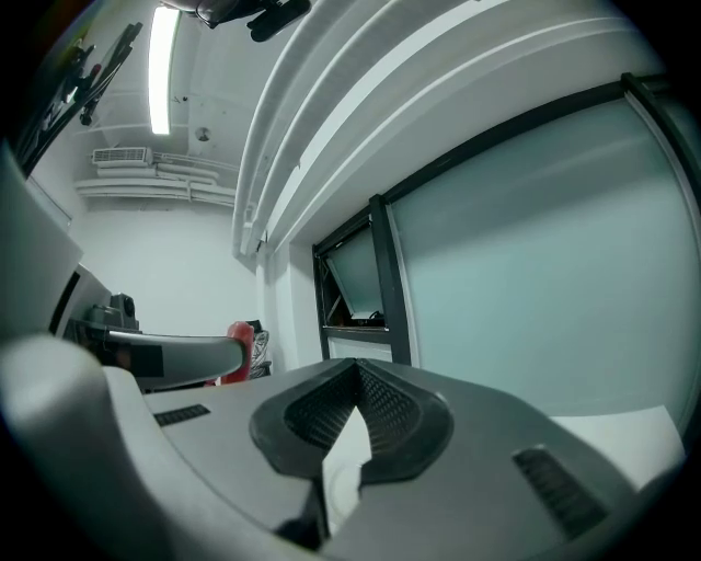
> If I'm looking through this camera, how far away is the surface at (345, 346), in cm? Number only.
141.3
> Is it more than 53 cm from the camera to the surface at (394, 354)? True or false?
true
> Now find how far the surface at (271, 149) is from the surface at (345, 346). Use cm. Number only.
255.7
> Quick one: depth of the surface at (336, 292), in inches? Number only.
68.6
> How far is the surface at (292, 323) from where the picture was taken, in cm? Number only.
144.1
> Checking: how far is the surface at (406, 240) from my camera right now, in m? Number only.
0.940
